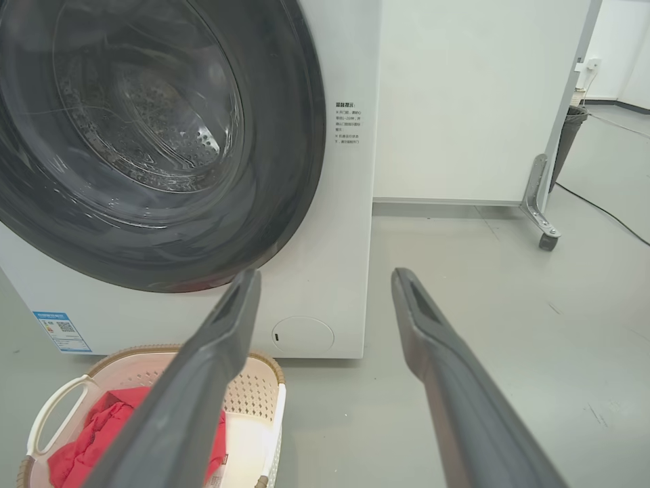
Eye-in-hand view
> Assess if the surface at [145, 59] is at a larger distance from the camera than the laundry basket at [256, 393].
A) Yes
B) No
B
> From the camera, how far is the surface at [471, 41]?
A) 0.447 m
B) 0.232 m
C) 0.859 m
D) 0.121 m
C
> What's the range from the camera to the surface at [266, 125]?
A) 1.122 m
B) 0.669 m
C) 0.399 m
C
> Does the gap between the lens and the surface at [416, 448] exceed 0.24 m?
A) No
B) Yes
B
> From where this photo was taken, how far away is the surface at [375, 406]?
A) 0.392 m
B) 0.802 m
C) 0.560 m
C
